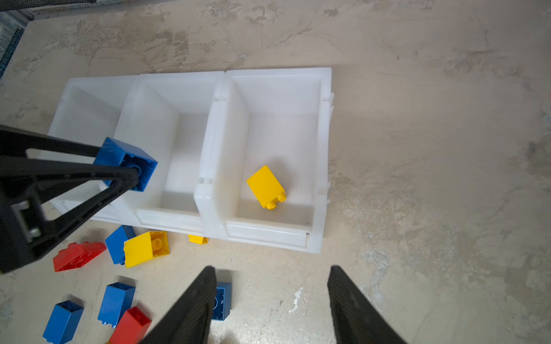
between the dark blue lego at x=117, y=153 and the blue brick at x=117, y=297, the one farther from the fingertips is the blue brick.
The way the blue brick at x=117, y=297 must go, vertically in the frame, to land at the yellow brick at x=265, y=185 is up.
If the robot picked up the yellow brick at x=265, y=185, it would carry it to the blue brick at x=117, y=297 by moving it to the left in the frame.
